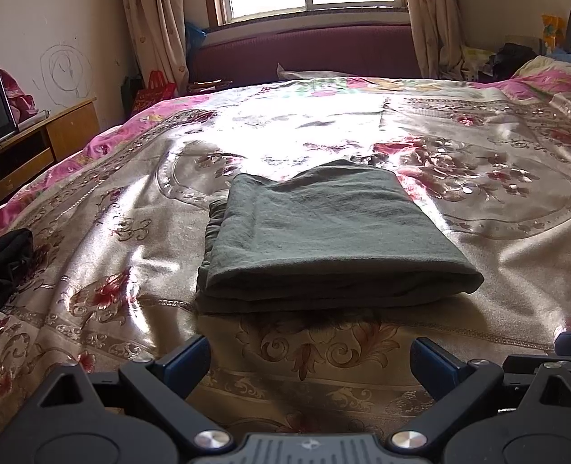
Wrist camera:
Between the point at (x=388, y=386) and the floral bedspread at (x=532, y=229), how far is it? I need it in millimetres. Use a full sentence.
Going straight from the floral bedspread at (x=532, y=229) to the point at (x=388, y=386) covers 271 millimetres.
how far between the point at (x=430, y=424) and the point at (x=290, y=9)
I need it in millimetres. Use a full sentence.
The point at (x=430, y=424) and the point at (x=290, y=9) are 2820 millimetres apart.
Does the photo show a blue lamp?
No.
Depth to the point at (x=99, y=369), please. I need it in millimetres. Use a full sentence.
The photo places the point at (x=99, y=369) at a depth of 217 millimetres.
